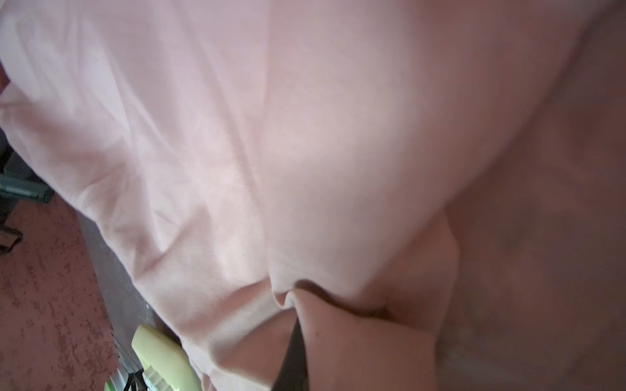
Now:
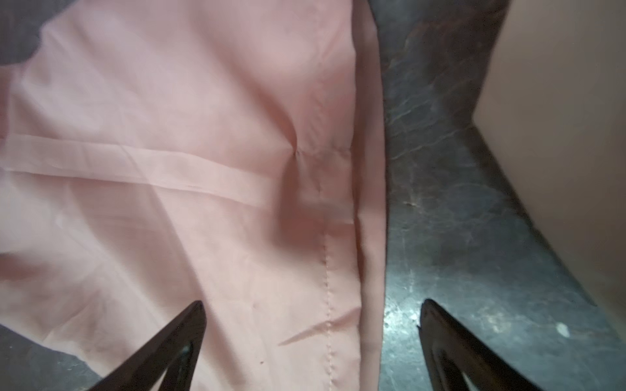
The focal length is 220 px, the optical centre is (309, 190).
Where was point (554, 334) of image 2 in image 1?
out of view
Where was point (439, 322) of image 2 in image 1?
on the gripper
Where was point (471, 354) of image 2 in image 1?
on the gripper
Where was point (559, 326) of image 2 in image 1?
out of view
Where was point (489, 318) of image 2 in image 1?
out of view
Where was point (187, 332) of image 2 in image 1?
on the gripper
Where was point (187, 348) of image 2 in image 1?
on the gripper
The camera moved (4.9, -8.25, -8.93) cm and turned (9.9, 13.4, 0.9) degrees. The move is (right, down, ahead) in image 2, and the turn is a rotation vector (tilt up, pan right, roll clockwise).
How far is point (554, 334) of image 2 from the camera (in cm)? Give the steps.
In image 1: out of view, so can't triangulate
Estimated depth ≈ 9.9 cm
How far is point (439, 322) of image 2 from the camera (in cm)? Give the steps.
In image 1: it moves with the camera, so can't triangulate
Estimated depth ≈ 7.9 cm
